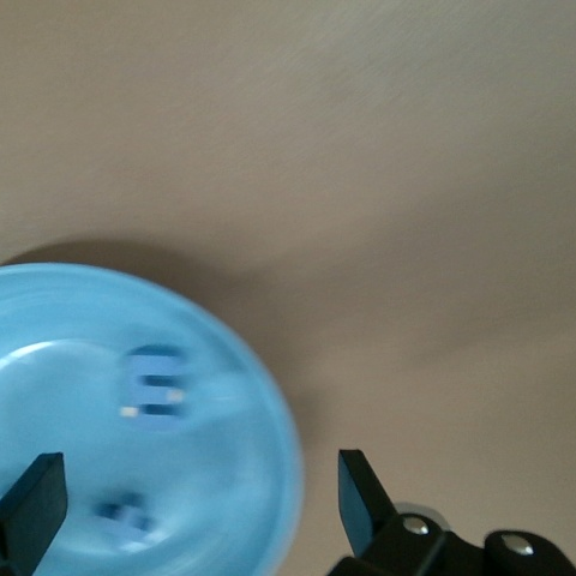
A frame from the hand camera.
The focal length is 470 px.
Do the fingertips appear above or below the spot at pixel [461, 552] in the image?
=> above
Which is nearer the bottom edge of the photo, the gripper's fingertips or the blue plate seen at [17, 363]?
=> the gripper's fingertips
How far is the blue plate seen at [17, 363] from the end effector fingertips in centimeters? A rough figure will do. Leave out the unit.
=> 10
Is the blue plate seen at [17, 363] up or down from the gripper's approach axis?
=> up
